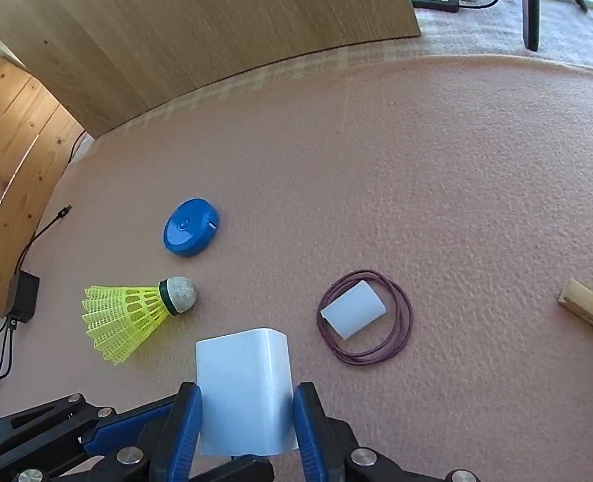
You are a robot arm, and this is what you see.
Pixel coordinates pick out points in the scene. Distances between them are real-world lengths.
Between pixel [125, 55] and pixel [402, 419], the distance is 49.7 cm.
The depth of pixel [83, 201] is 42.0 cm.
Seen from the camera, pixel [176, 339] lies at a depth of 22.6 cm.
